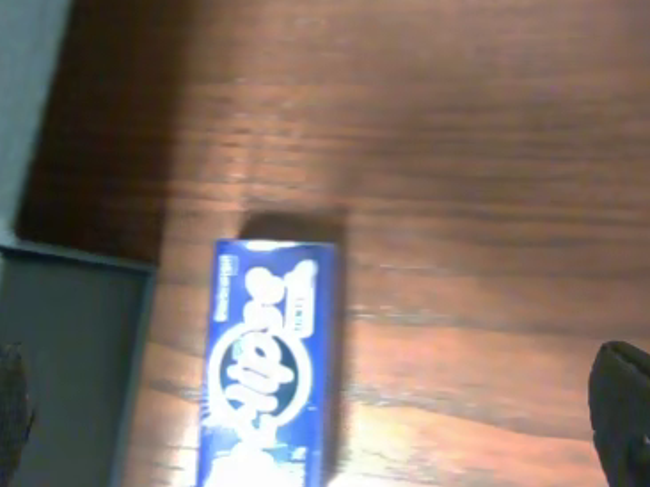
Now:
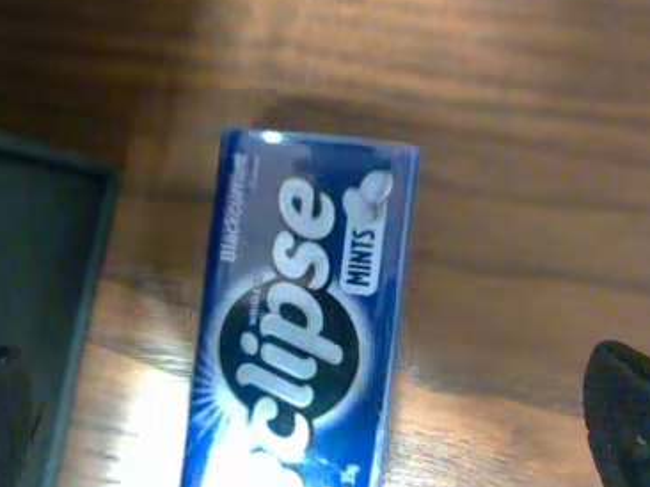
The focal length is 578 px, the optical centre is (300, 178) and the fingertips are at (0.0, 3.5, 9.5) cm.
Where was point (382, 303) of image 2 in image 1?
[315, 342]
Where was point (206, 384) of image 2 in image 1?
[208, 400]
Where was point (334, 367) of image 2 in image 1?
[289, 383]
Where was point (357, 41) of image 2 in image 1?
[302, 175]
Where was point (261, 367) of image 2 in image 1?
[242, 386]
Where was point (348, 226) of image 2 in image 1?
[290, 295]
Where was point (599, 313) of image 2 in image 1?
[480, 347]
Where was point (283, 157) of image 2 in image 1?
[250, 255]
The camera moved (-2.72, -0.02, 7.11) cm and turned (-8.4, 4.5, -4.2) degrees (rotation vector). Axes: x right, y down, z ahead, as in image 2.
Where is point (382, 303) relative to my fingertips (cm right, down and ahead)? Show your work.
In image 1: (315, 342)
Lens distortion: small
Corrected for the turn = (315, 342) rotated by (8.4, -4.5, 4.2) degrees = (261, 253)
Shift in x = 261 − 382 = -121 px
Pixels from centre = 261 − 300 = -39 px
Depth = (focal length × move right − pixels from centre × move ahead) ÷ shift = (578 × (-2.72) − (-39) × 7.11) ÷ (-121) = (-1572.16 − (-277.29)) ÷ (-121) = -1294.87 ÷ (-121) = 10.7 cm
Right of the camera = (x − centre x) × depth ÷ focal length = (382 − 300) × 10.7 ÷ 578 = 1.5 cm
Down from the camera = (y − centre y) × depth ÷ focal length = (303 − 178) × 10.7 ÷ 578 = 2.3 cm
From the fingertips = (right, down, depth) − fingertips = (1.5, 2.3, 10.7) − (0.0, 3.5, 9.5) = (1.5, -1.2, 1.2) cm
Between the fingers? no
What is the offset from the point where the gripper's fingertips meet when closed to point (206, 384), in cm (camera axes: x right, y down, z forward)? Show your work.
In image 1: (208, 400)
Lens distortion: small
Corrected for the turn = (208, 400) rotated by (8.4, -4.5, 4.2) degrees = (153, 301)
Shift in y = 301 − 384 = -83 px
Pixels from centre = 301 − 178 = 123 px
Depth = (focal length × move down − pixels from centre × move ahead) ÷ shift = (578 × (-0.02) − 123 × 7.11) ÷ (-83) = (-11.56 − 874.53) ÷ (-83) = -886.09 ÷ (-83) = 10.7 cm
Right of the camera = (x − centre x) × depth ÷ focal length = (206 − 300) × 10.7 ÷ 578 = -1.7 cm
Down from the camera = (y − centre y) × depth ÷ focal length = (384 − 178) × 10.7 ÷ 578 = 3.8 cm
From the fingertips = (right, down, depth) − fingertips = (-1.7, 3.8, 10.7) − (0.0, 3.5, 9.5) = (-1.7, 0.3, 1.2) cm
Between the fingers? maybe
